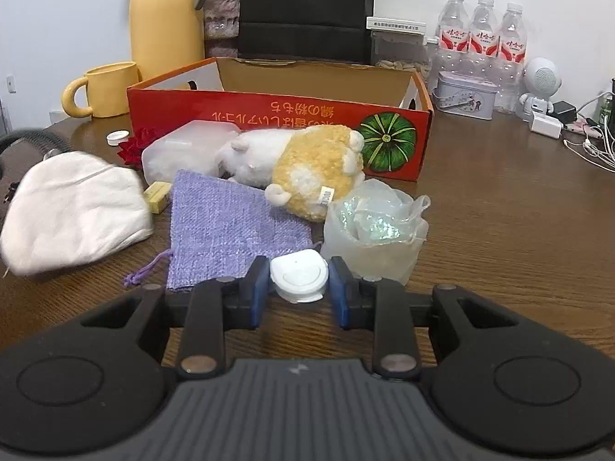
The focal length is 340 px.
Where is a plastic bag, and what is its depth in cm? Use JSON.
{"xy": [378, 231], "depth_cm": 16.4}
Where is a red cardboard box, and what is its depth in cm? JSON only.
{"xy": [216, 81], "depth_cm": 53.4}
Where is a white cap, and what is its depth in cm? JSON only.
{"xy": [300, 275], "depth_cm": 13.9}
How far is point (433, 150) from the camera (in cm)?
38.7
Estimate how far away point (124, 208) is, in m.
0.216
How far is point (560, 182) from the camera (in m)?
0.327
